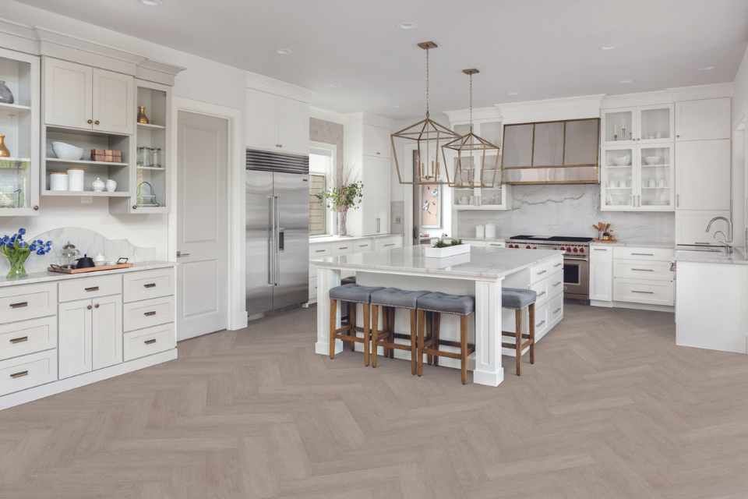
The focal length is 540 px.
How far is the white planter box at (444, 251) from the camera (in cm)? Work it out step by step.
Edge pixels: (424, 253), (470, 249)
Actual span ~ 39.9 cm
Span in pixels = sqrt((470 - 424)**2 + (253 - 249)**2) = 46 px
Depth = focal length * actual span / span in pixels = 540 * 39.9 / 46 = 468.4 cm
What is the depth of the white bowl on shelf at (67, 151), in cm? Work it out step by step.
Edge pixels: (51, 149), (83, 153)
Actual span ~ 24.1 cm
Span in pixels = sqrt((83 - 51)**2 + (153 - 149)**2) = 32 px
Depth = focal length * actual span / span in pixels = 540 * 24.1 / 32 = 406.7 cm
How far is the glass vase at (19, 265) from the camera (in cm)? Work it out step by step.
Edge pixels: (18, 252), (18, 279)
Actual span ~ 19.1 cm
Span in pixels = 279 - 252 = 27 px
Depth = focal length * actual span / span in pixels = 540 * 19.1 / 27 = 382.0 cm
